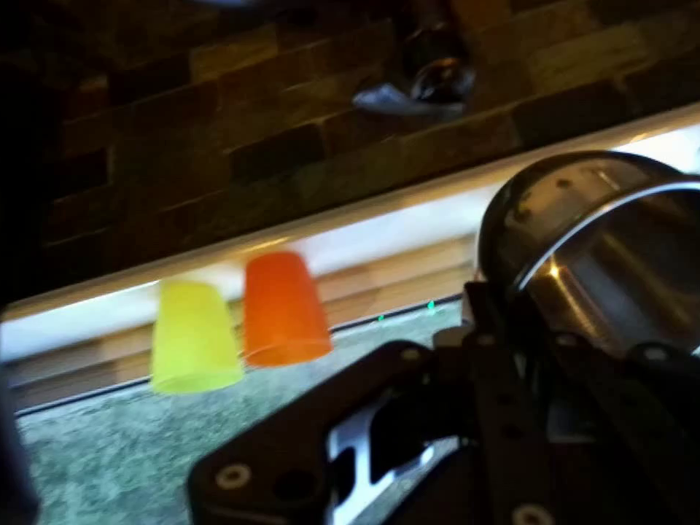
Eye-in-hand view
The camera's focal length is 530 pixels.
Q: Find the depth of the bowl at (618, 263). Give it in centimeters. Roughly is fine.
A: The estimated depth of the bowl at (618, 263) from the camera is 21 cm.
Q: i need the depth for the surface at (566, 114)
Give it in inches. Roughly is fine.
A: In this image, the depth of the surface at (566, 114) is roughly 18 in.
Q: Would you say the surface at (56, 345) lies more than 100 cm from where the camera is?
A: No
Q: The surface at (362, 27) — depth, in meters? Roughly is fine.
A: Relative to the camera, the surface at (362, 27) sits at a depth of 0.54 m.
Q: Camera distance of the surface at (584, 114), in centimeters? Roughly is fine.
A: In camera coordinates, the surface at (584, 114) has a depth of 46 cm.
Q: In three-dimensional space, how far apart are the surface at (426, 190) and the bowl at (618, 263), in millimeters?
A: The straight-line distance between the surface at (426, 190) and the bowl at (618, 263) is 247 mm.
